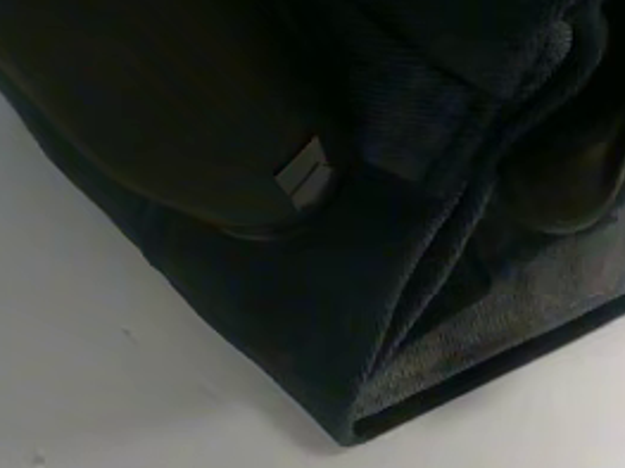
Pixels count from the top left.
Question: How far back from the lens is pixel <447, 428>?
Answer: 156 mm

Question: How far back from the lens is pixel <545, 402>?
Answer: 167 mm

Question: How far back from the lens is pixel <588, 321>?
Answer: 176 mm

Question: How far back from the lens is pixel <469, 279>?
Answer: 161 mm

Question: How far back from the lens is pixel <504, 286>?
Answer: 166 mm

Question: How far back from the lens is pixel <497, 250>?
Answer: 165 mm

